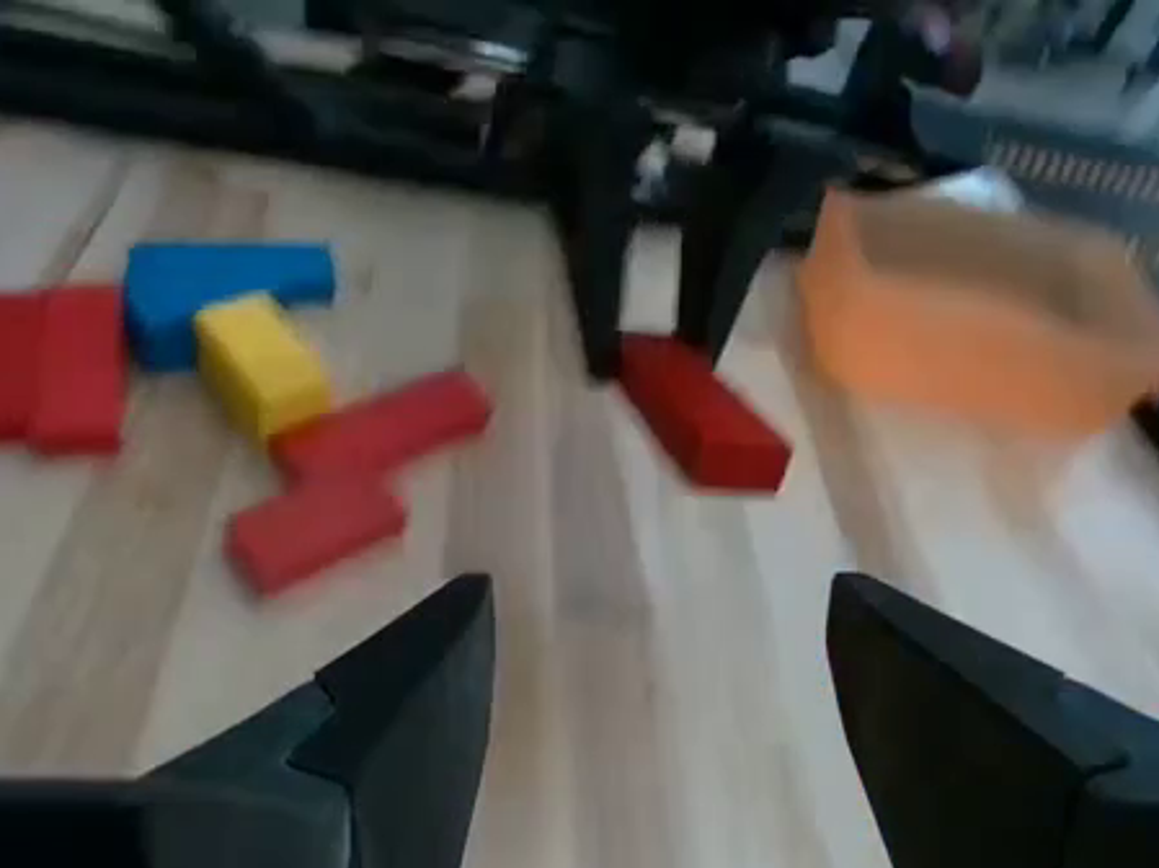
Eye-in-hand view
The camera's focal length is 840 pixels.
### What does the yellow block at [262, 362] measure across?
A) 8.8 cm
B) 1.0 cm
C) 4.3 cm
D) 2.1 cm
C)

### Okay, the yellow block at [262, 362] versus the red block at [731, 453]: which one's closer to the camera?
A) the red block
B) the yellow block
A)

